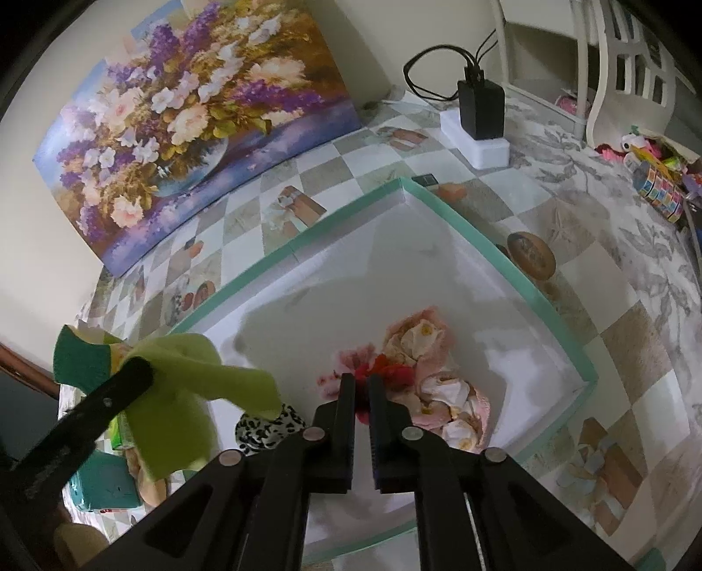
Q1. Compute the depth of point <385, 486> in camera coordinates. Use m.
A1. 0.07m.

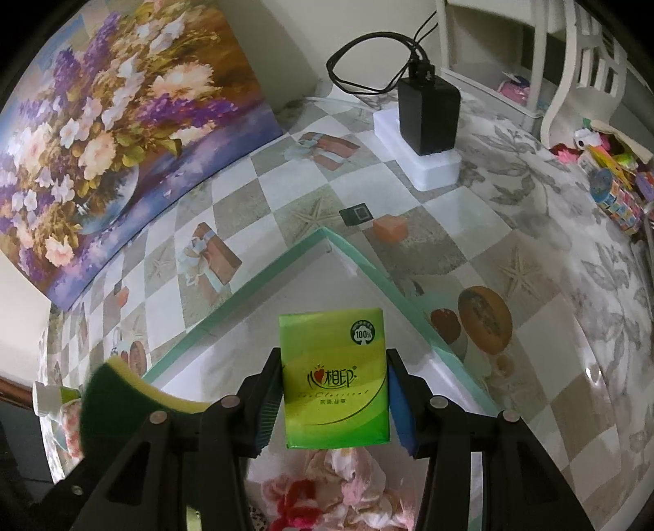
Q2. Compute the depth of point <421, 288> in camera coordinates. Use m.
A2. 0.17m.

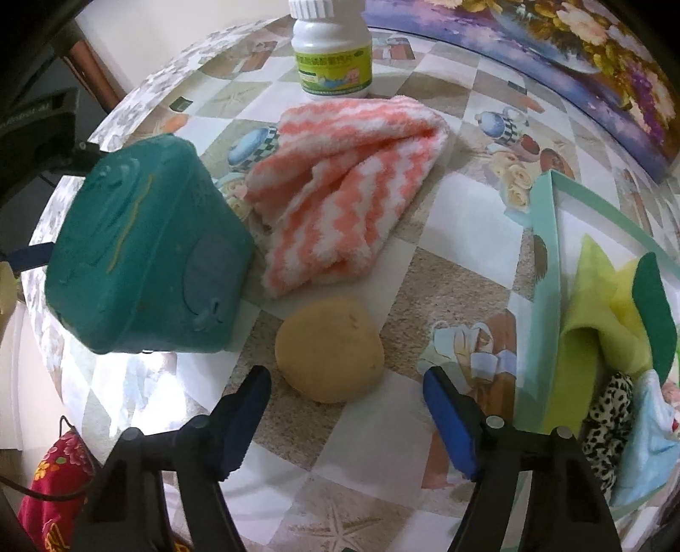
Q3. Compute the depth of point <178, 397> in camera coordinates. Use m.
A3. 0.12m.

